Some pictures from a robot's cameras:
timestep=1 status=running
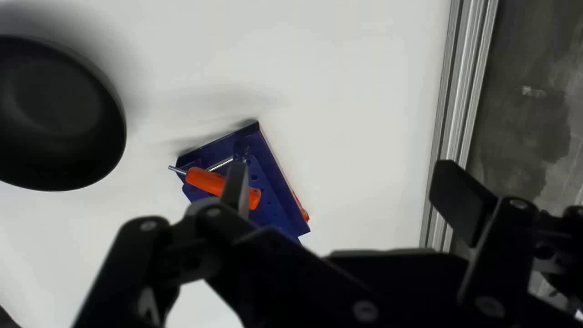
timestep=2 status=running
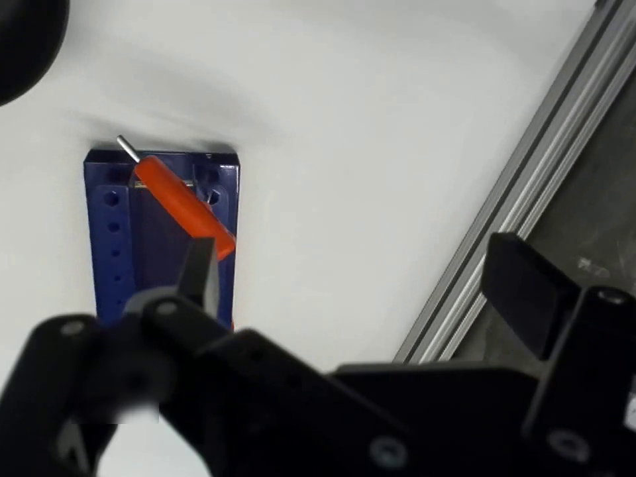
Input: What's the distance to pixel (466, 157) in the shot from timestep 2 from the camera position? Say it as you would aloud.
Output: Fifty-seven centimetres
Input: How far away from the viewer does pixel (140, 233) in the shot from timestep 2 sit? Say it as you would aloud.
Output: Forty-four centimetres
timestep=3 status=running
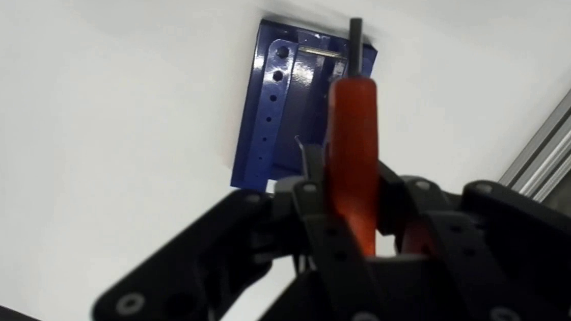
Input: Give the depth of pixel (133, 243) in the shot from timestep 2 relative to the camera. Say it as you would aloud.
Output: Forty-four centimetres
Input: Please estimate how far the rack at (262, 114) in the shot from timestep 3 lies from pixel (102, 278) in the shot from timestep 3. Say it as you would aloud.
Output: Thirty-six centimetres
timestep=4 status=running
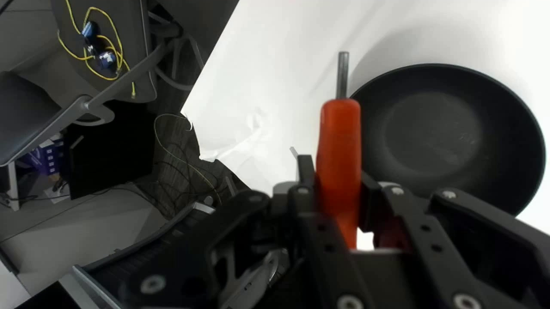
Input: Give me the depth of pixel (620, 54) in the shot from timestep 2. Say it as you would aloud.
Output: Fifty-four centimetres
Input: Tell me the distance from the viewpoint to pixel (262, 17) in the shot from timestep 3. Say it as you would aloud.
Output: Forty centimetres
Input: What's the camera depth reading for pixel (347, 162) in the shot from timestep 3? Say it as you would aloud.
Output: Fourteen centimetres
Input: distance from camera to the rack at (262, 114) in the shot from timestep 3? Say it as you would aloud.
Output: Forty-one centimetres
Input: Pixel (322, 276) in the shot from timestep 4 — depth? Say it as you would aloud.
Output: Eight centimetres
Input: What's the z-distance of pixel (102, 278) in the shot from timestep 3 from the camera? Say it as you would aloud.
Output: Fifty-five centimetres
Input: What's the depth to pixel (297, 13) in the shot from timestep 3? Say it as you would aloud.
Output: Forty centimetres
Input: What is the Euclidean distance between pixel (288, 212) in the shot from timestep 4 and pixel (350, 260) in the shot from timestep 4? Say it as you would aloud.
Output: Four centimetres
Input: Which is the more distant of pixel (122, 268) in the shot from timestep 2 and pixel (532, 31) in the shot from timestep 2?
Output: Pixel (532, 31) in the shot from timestep 2
